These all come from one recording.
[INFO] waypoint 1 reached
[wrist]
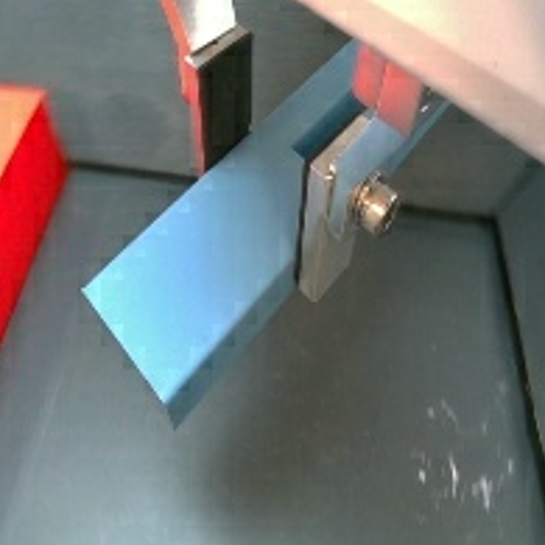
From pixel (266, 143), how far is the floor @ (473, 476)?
about 159 millimetres

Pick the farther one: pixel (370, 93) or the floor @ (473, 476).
the floor @ (473, 476)

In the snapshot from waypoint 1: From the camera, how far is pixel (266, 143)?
about 163 millimetres

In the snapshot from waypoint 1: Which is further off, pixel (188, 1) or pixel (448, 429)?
pixel (448, 429)

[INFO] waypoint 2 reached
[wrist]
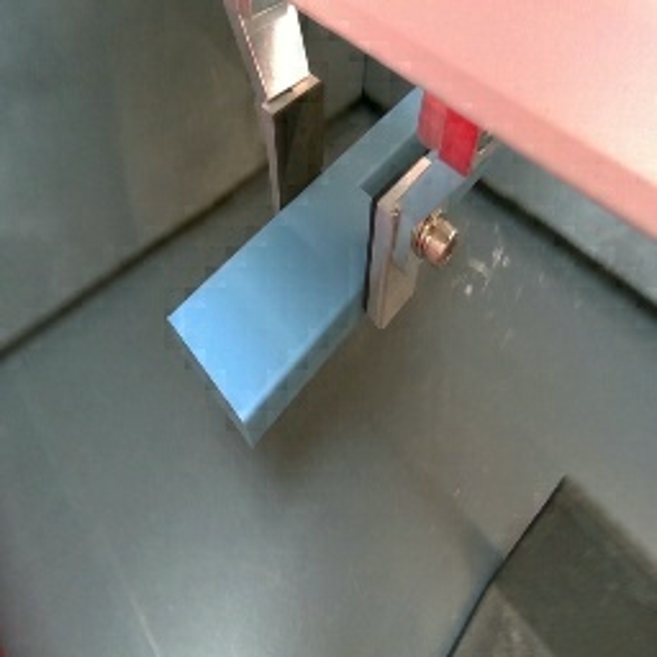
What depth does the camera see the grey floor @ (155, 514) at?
about 166 millimetres

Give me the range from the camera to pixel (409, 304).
about 218 millimetres

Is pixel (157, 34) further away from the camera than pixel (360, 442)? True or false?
true

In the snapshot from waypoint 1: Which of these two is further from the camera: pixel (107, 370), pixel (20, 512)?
pixel (107, 370)

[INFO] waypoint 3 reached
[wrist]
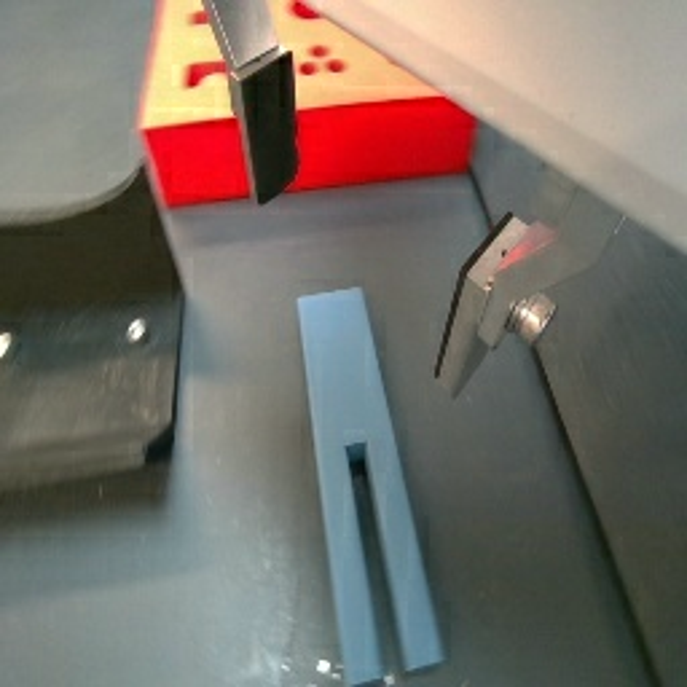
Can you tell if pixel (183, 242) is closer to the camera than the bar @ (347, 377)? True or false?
false

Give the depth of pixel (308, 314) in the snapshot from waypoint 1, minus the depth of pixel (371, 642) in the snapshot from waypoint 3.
92 millimetres

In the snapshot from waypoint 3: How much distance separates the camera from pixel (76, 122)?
about 355 millimetres

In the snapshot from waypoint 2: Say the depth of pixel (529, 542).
about 141 millimetres

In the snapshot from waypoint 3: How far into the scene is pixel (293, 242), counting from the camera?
about 288 millimetres

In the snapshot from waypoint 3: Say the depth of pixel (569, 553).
about 195 millimetres

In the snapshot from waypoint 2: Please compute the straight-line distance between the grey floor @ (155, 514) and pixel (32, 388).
about 83 millimetres

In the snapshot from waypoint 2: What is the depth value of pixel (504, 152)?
about 244 millimetres

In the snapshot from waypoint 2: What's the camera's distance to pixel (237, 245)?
about 235 millimetres

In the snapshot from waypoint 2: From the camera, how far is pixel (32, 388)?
about 191 millimetres

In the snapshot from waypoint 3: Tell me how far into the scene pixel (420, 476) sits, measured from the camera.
about 213 millimetres

